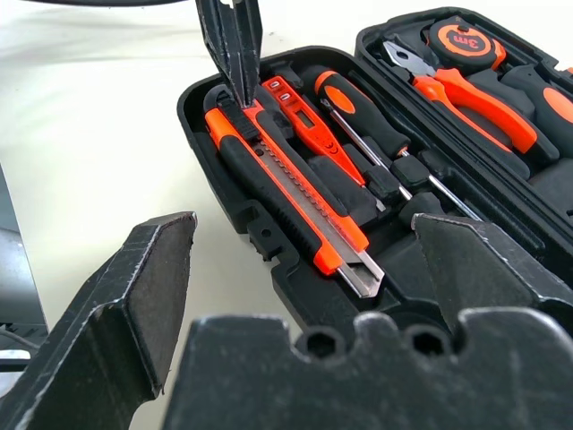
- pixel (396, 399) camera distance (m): 0.04
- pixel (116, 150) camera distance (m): 0.23
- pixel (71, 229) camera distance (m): 0.20
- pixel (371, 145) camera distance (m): 0.23
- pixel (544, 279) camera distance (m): 0.06
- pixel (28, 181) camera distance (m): 0.21
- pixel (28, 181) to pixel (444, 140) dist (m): 0.26
